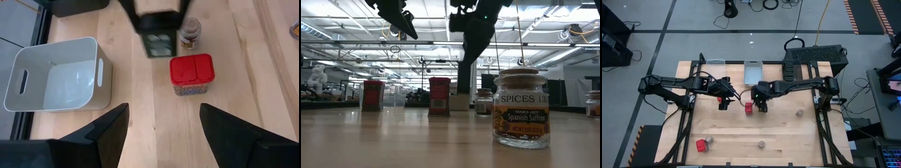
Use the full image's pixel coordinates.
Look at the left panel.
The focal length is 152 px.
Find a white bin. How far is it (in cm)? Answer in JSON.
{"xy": [55, 76], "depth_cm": 38.0}
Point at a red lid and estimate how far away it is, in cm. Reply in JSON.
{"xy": [191, 69], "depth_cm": 23.1}
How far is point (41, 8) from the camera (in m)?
0.445
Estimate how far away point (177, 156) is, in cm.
27.3
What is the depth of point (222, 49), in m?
0.313
